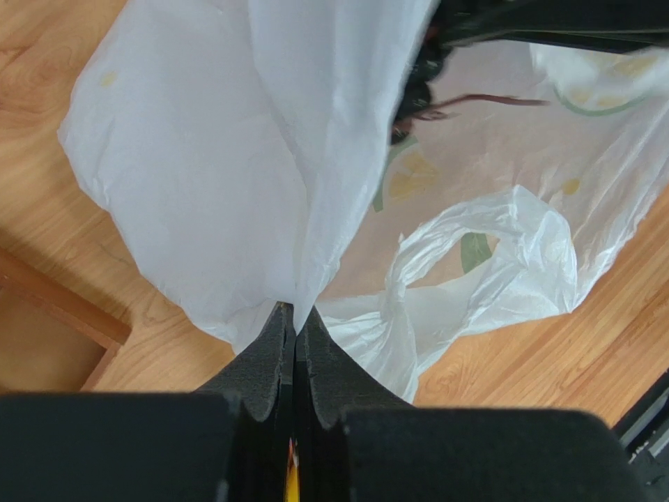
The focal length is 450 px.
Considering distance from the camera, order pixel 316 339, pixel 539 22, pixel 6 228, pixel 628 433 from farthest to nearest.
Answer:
pixel 628 433 → pixel 6 228 → pixel 539 22 → pixel 316 339

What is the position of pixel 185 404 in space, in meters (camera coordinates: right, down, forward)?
(-0.011, 0.011, 0.032)

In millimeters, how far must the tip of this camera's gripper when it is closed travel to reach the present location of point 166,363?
220

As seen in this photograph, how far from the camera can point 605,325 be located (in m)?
0.45

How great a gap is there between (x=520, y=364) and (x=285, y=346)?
0.37m

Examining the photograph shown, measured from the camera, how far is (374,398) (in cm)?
3.3

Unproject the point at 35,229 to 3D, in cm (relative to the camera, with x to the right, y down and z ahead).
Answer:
(-20.6, -1.5, 29.4)

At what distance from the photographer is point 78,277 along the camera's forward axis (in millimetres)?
304

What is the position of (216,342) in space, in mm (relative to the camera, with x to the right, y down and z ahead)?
(-90, 70, 336)

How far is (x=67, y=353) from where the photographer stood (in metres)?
0.30

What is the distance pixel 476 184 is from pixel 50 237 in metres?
0.30

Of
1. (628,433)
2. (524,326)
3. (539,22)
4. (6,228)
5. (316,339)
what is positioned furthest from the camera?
(628,433)

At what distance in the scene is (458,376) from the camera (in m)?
0.40

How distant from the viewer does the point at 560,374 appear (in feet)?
1.42

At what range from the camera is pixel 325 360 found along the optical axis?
0.09m

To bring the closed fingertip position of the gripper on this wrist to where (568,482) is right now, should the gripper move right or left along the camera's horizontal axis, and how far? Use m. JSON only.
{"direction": "right", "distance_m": 0.028}

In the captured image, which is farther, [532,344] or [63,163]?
[532,344]

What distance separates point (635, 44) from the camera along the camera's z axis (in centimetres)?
14.6

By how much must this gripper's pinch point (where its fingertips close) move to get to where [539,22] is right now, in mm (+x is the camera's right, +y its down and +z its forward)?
(82, -97, 9)

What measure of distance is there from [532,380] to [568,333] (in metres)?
0.06

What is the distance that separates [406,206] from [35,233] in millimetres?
264

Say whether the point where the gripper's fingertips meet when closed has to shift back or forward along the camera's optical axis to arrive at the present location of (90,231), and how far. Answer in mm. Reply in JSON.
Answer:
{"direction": "forward", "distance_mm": 156}

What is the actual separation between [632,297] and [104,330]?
465 mm

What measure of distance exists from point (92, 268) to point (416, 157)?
24.7 centimetres

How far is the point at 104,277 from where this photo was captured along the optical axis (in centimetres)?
30.9

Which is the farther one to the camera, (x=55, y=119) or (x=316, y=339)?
(x=55, y=119)
